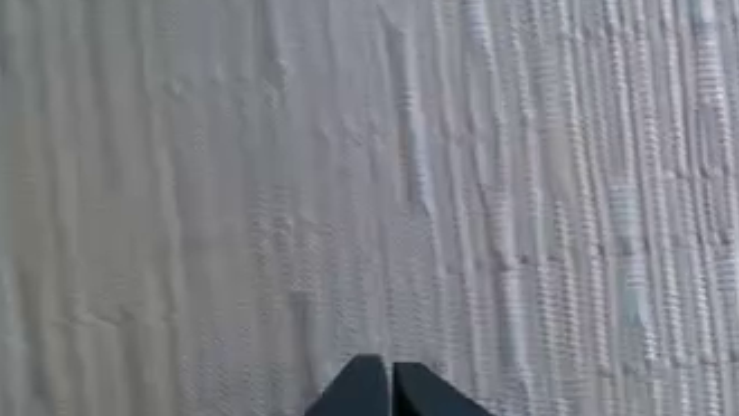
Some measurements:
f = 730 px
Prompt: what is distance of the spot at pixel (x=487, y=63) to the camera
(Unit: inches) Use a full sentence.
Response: The distance between the lens and the spot at pixel (x=487, y=63) is 4.9 in.

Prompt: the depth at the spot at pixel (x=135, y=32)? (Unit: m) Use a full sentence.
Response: The camera sees the spot at pixel (x=135, y=32) at a depth of 0.122 m.

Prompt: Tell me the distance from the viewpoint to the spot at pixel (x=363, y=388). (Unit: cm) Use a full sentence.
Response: Looking through the camera, the spot at pixel (x=363, y=388) is about 9.0 cm away.

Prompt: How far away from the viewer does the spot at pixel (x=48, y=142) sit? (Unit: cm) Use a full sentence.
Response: The spot at pixel (x=48, y=142) lies at roughly 11.9 cm from the camera.

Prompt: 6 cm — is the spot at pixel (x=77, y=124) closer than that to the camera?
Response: no

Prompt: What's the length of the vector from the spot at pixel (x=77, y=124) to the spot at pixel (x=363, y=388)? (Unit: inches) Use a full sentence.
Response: The real-world distance between the spot at pixel (x=77, y=124) and the spot at pixel (x=363, y=388) is approximately 2.7 in.

